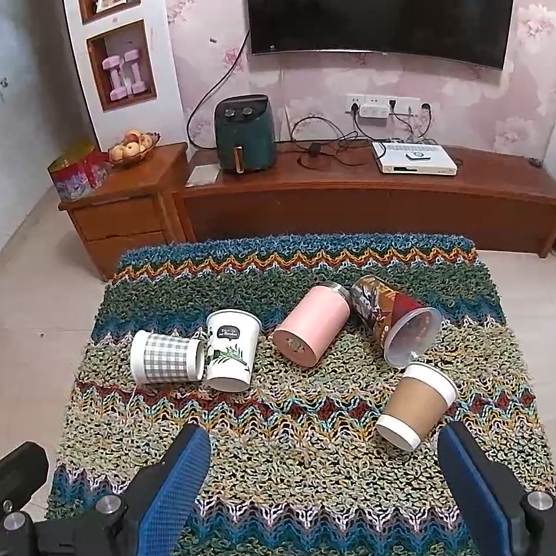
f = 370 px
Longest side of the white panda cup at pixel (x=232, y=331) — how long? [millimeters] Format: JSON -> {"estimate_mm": 100}
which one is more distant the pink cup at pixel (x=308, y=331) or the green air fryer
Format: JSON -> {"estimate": "green air fryer"}
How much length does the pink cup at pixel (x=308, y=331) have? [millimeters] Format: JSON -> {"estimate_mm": 116}
